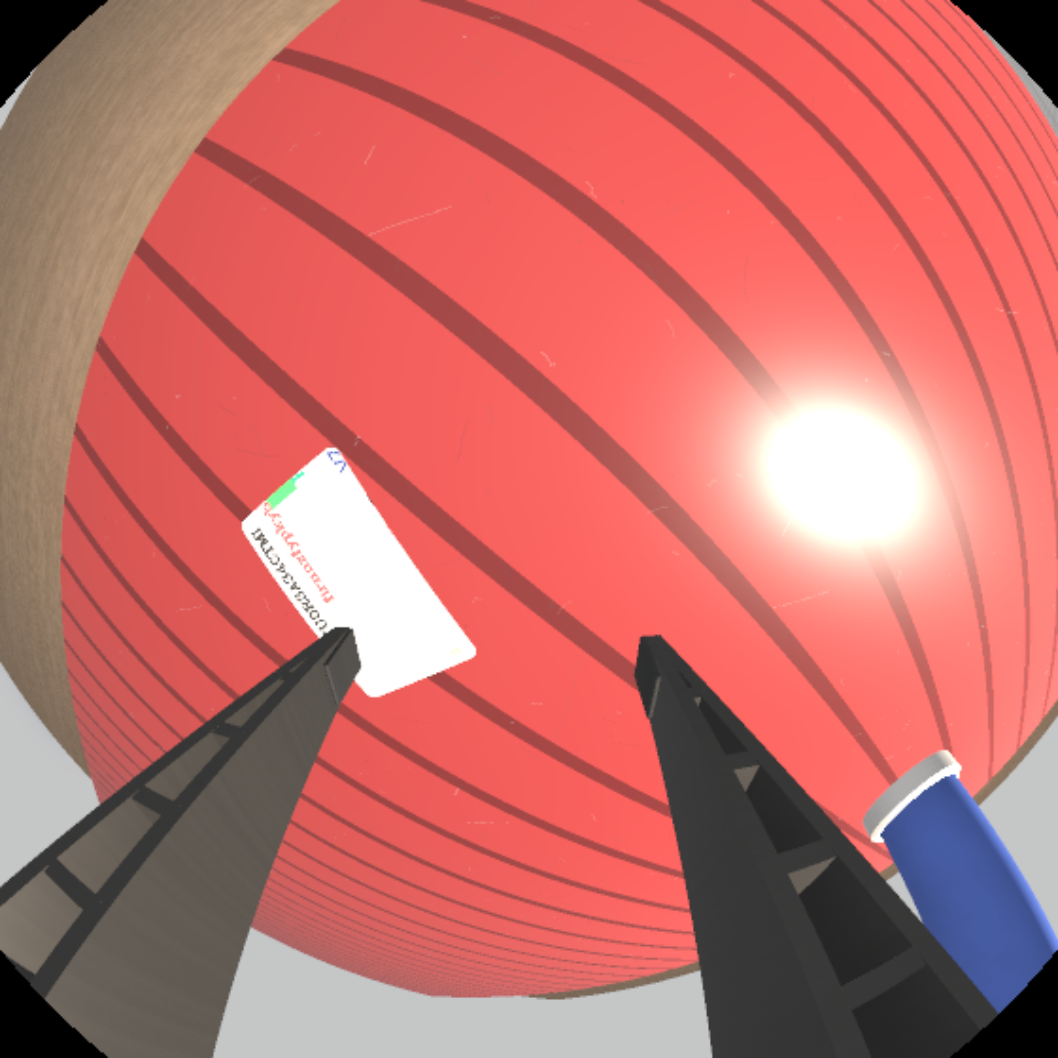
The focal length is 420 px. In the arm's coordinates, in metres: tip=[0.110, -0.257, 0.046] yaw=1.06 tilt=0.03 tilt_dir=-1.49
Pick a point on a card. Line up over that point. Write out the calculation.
Card: pixel (354, 577)
Spot straight below the gripper: (507, 583)
Error right in the image ≈ -0.053 m
Error up in the image ≈ 0.000 m
Image right, in the arm's axes = (cos(yaw), sin(yaw)) = (cos(1.06), sin(1.06)) = (0.489, 0.872)
Image up, in the arm's axes = (-sin(yaw), cos(yaw)) = (-0.872, 0.489)
Move = error right · image right + error up · image up = -0.053 · (0.489, 0.872) + 0.000 · (-0.872, 0.489) = (-0.026, -0.046) m
Target = tip + move = (0.110, -0.257) + (-0.026, -0.046) = (0.084, -0.303) m
Distance to move = √((-0.026)² + (-0.046)²) = 0.053 m
Lined up to begin with (within 0.02 m)? 0.053 ≥ 0.02, so no
